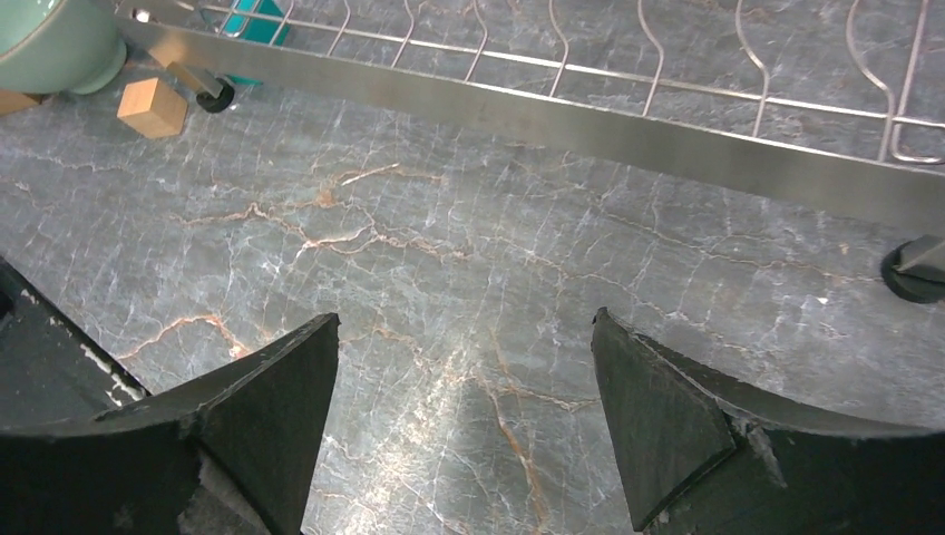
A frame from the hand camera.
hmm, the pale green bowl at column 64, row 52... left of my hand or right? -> left
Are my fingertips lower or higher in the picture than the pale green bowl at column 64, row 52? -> lower
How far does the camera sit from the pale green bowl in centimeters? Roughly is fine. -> 30
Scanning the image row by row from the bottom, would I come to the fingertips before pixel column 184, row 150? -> yes
